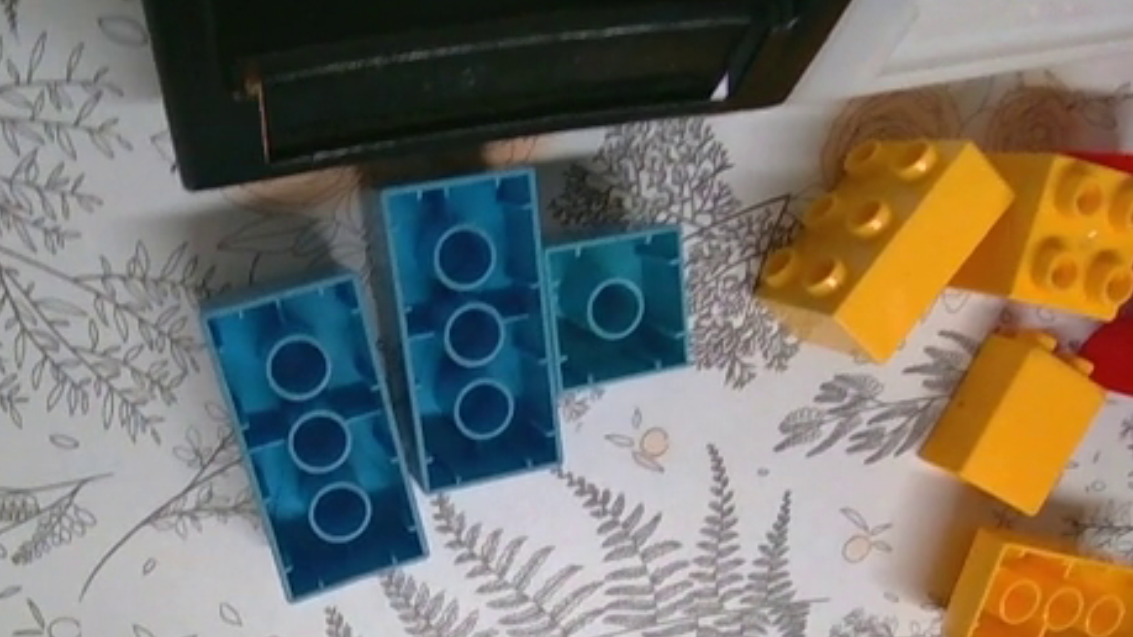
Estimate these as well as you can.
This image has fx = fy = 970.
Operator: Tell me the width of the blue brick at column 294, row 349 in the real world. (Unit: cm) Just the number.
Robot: 3.2
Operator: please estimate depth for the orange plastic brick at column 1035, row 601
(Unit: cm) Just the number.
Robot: 25.9
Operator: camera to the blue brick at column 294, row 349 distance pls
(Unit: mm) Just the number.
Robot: 193
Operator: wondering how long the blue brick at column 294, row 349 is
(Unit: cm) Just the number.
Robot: 6.1
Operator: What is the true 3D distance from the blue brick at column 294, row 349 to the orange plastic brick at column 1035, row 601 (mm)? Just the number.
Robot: 213
